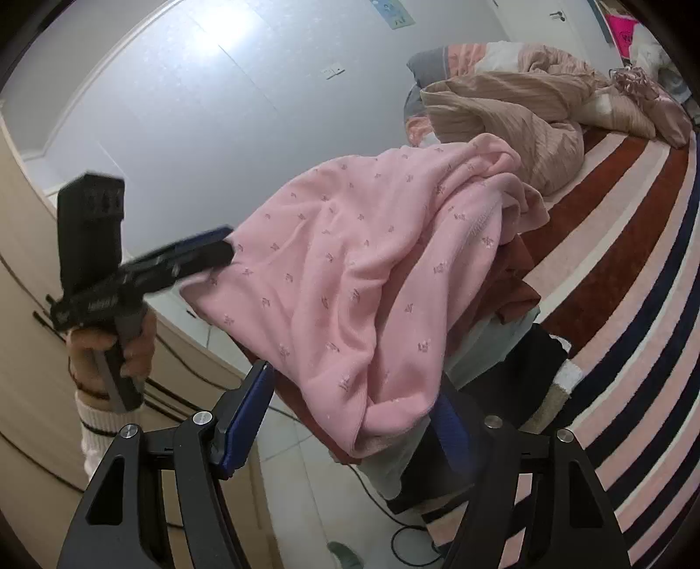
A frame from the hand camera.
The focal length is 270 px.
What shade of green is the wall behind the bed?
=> The wall isn't green; it is a pale bluish white.
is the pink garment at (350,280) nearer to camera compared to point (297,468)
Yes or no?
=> Yes.
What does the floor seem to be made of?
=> The floor seems to be made of light-coloured tiles.
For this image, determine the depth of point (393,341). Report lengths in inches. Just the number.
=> 4.6
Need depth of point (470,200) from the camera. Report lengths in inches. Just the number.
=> 5.2
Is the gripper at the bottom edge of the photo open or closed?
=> It's open.
